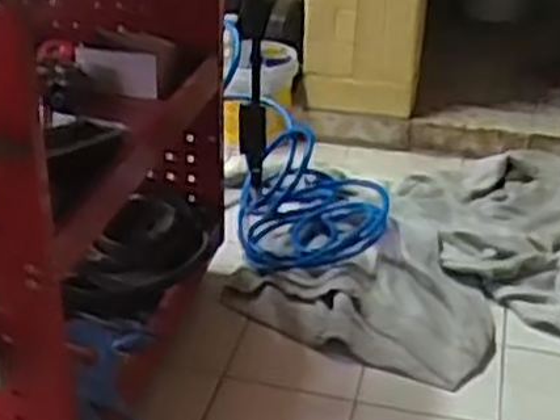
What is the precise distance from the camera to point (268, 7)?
238.1 centimetres

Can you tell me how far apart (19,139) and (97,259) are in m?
0.617

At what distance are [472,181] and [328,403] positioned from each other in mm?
838

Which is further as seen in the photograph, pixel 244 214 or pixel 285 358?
pixel 244 214

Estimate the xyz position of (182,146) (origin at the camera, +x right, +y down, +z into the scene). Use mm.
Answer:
(-174, -113, 1694)

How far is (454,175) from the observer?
7.066 ft

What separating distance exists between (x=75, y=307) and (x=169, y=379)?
0.185 m

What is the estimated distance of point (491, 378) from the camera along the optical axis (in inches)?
59.46

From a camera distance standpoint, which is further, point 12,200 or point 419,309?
point 419,309

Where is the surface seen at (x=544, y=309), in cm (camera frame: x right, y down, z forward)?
(43.8, 16.7, 166.0)

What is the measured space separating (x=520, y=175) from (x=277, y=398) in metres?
0.944

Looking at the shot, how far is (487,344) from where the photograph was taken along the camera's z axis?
1.575 m

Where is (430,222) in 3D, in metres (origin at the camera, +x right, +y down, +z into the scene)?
(0.291, 0.026, 1.923)

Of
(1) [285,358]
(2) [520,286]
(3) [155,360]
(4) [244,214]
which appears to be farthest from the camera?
(4) [244,214]

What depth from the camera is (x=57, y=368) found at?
107.4cm

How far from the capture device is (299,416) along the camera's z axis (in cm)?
141.5

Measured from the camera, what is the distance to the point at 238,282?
1.717 m

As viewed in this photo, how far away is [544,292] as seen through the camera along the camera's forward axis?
1.692m

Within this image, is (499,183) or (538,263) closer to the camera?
(538,263)

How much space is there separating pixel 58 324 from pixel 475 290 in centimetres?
88.8

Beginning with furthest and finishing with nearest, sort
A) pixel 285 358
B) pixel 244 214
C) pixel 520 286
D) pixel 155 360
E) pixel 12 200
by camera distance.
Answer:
pixel 244 214 > pixel 520 286 > pixel 285 358 > pixel 155 360 > pixel 12 200

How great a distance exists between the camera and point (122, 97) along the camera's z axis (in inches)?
61.32

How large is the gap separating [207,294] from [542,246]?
0.637 meters
